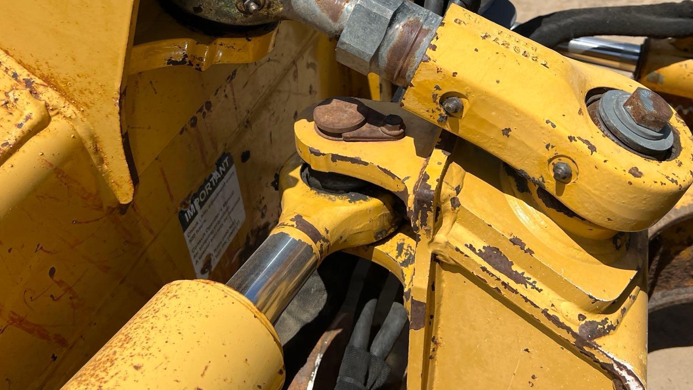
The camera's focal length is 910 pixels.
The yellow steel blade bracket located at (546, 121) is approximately 10.3 cm in width.
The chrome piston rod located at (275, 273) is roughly 5.2 cm across.
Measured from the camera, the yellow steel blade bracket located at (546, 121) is 75.1 cm away.
